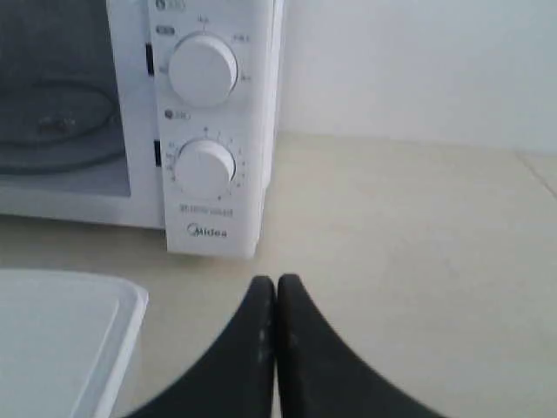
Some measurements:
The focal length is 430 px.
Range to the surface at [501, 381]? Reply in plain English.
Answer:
The camera is 32.1 cm from the surface at [501, 381].
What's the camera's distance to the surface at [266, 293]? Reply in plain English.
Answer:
I'd estimate 10.3 cm.
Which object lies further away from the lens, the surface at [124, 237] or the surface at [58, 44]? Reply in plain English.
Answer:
The more distant is the surface at [58, 44].
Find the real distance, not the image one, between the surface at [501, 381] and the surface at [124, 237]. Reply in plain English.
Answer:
I get 35.4 cm.
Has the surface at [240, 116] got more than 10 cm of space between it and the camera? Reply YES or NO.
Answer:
YES
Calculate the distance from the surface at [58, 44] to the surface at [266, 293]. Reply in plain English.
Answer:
63.1 cm or so.
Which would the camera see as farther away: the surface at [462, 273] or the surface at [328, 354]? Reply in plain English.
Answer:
The more distant is the surface at [462, 273].
